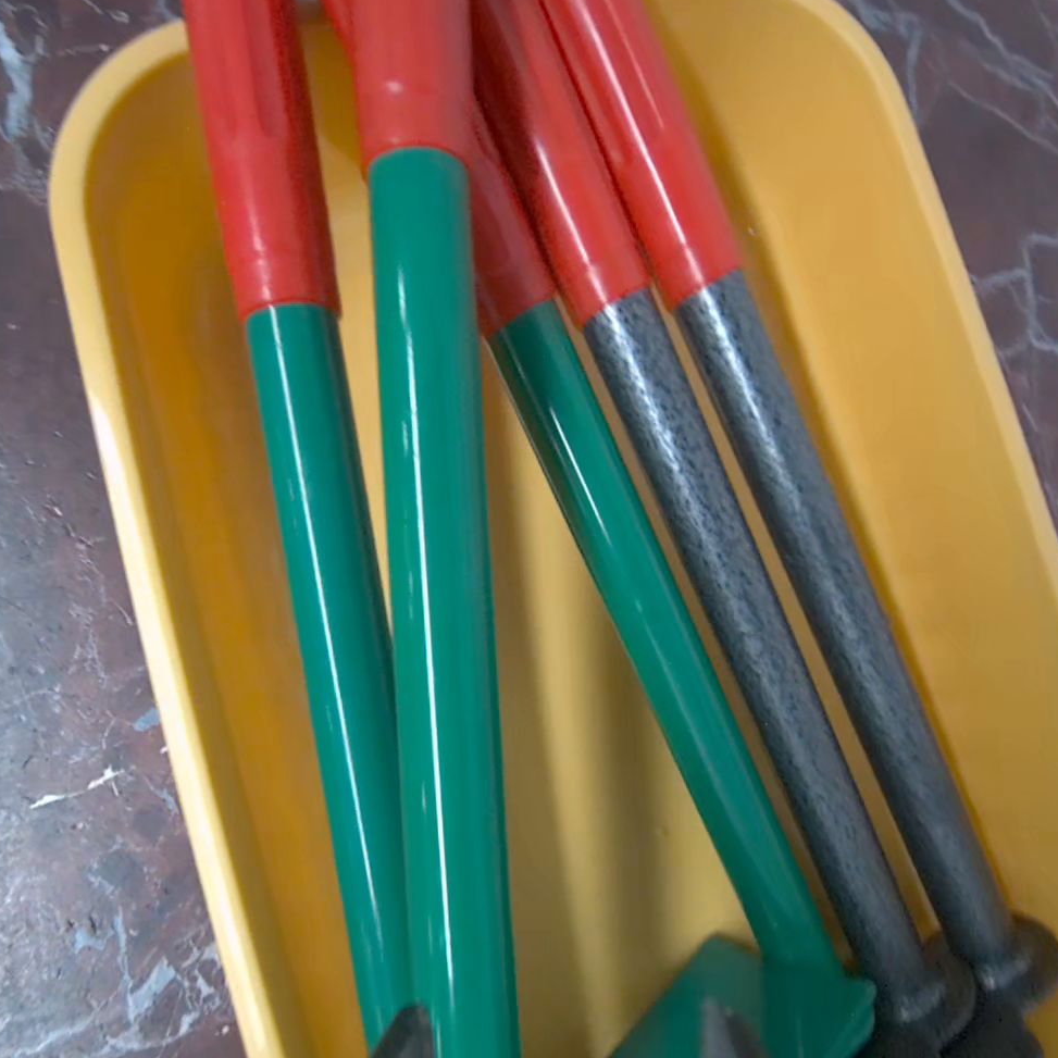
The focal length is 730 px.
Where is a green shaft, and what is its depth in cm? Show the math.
Location: (538, 358)
Edge pixels: (517, 316), (804, 963)
Size in pixels = sqrt((804 - 517)^2 + (963 - 316)^2) = 708 px
Actual size: about 20.0 cm
Depth = focal length * actual size / size in pixels = 730 * 20.0 / 708 = 20.6 cm
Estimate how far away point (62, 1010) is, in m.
0.22
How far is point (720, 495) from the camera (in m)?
0.21
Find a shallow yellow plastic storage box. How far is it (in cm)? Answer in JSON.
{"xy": [821, 167], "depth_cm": 25.9}
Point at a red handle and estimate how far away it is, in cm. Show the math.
Location: (249, 82)
Edge pixels: (207, 144), (312, 128)
Size in pixels = sqrt((312 - 207)^2 + (144 - 128)^2) = 106 px
Actual size: about 2.4 cm
Depth = focal length * actual size / size in pixels = 730 * 2.4 / 106 = 16.5 cm
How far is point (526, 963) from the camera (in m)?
0.25
